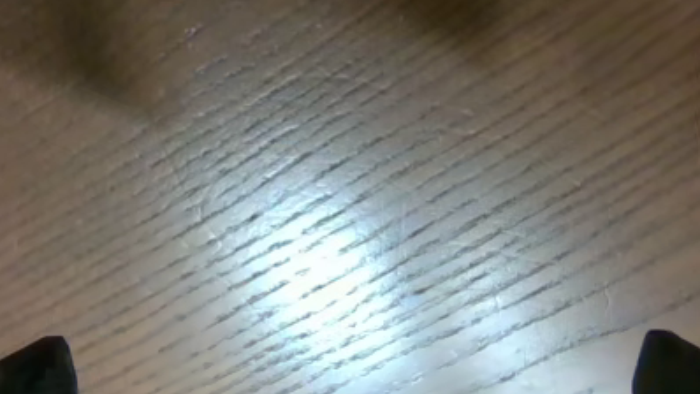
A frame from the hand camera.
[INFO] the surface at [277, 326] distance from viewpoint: 158 mm
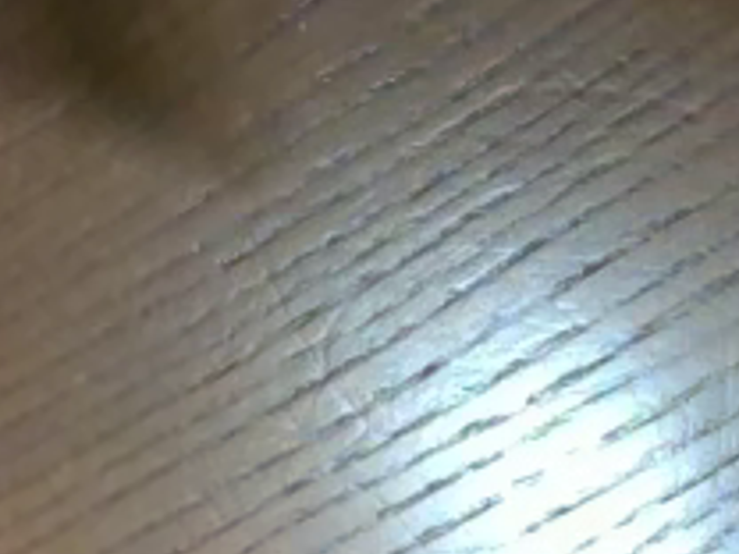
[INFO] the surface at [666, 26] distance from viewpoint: 123 mm
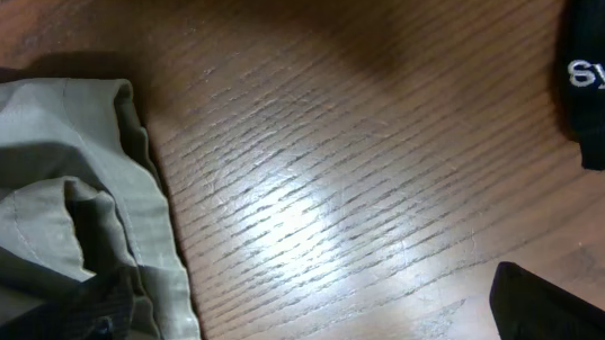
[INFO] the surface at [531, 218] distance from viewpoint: 149 mm
